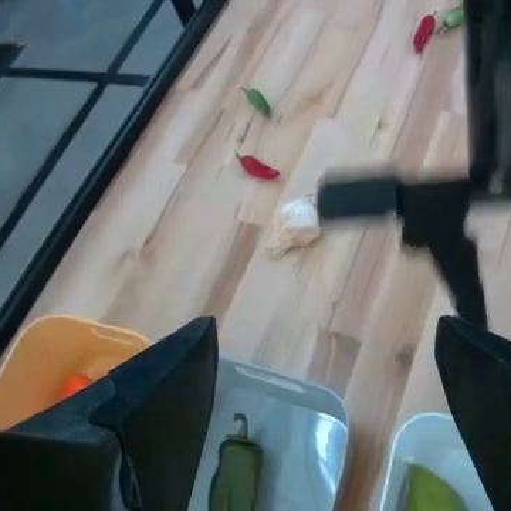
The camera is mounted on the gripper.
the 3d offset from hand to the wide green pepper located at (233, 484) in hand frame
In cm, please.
For the jaws to reach the wide green pepper located at (233, 484), they need to travel 4.8 cm left, 21.5 cm down and 16.4 cm forward.
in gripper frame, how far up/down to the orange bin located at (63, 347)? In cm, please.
The TCP, moving up or down in the gripper's frame to center on the orange bin located at (63, 347), needs to go 15.7 cm down.
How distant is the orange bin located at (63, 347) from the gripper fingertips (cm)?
The Euclidean distance from the gripper fingertips to the orange bin is 36.9 cm.
